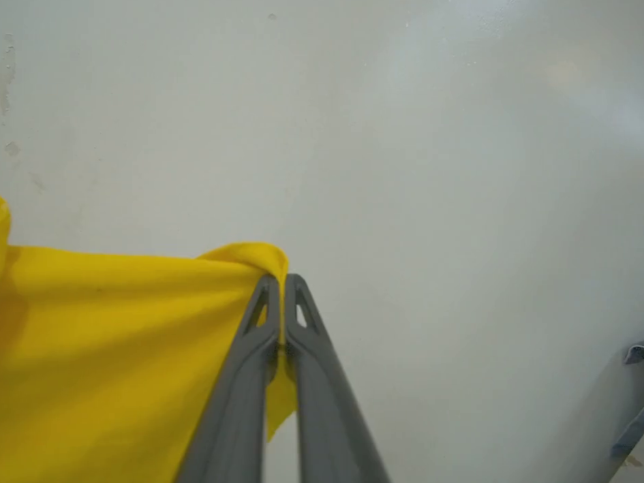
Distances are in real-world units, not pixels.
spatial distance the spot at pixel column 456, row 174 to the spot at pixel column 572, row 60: 22.7 cm
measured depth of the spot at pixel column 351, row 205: 45.0 cm
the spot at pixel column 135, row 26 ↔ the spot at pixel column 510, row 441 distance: 78.2 cm
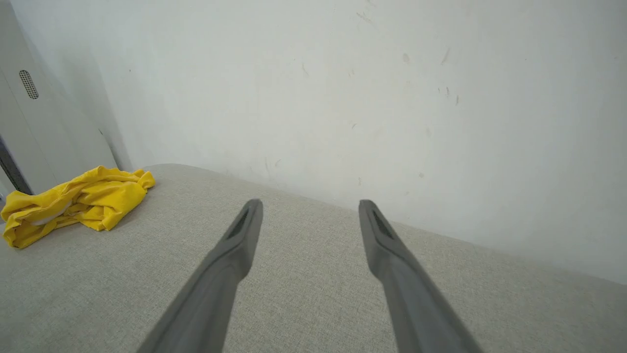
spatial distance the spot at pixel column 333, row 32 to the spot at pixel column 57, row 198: 54.0 cm
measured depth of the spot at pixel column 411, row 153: 48.9 cm
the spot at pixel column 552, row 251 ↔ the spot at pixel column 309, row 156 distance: 53.1 cm
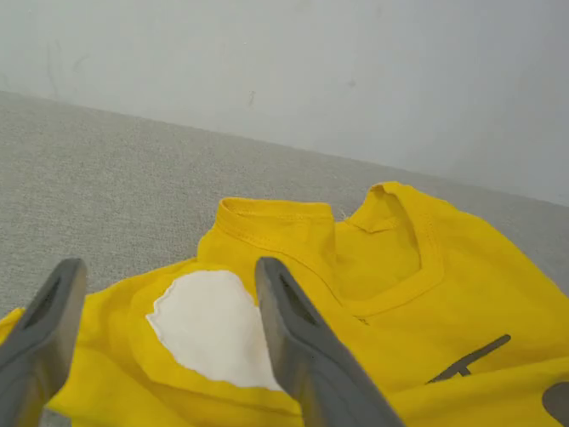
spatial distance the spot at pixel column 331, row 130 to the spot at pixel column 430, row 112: 14.2 cm
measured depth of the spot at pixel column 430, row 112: 66.2 cm
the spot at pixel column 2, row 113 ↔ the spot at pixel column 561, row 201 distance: 87.1 cm
